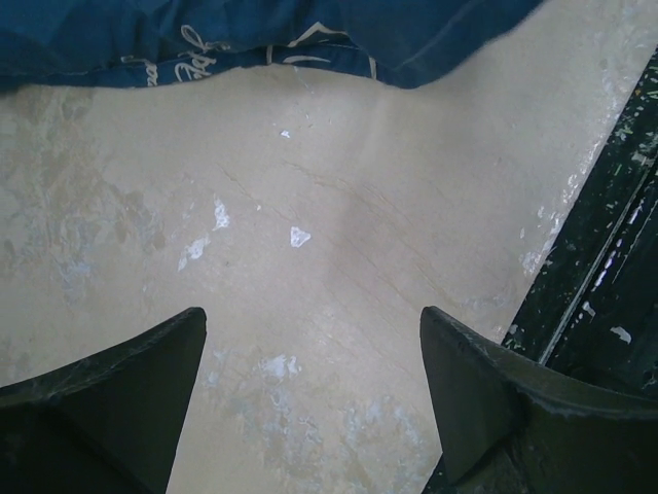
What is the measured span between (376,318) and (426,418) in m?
0.089

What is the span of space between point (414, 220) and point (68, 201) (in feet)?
1.026

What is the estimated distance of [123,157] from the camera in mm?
354

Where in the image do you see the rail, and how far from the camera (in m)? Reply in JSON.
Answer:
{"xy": [606, 257], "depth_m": 0.296}

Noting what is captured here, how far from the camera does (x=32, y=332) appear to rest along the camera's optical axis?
1.229ft

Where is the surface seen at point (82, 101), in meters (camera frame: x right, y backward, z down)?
(-0.228, -0.358, -0.135)

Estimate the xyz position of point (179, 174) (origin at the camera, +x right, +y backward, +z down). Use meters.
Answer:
(-0.134, -0.346, -0.066)

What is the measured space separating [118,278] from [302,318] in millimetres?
173

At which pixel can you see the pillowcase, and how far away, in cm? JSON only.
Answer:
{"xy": [207, 37], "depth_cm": 27.9}

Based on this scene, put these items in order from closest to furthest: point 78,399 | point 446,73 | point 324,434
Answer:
point 78,399
point 446,73
point 324,434

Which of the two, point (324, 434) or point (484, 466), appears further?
point (324, 434)

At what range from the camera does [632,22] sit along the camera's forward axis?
0.944 ft

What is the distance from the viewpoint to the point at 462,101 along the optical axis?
1.008 feet

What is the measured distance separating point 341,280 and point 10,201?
0.324 m

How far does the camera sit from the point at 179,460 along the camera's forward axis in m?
0.354

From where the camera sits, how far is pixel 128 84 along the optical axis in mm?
347

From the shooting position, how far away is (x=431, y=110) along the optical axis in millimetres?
311

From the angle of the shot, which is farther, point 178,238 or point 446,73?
point 178,238

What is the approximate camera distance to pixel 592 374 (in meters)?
0.292
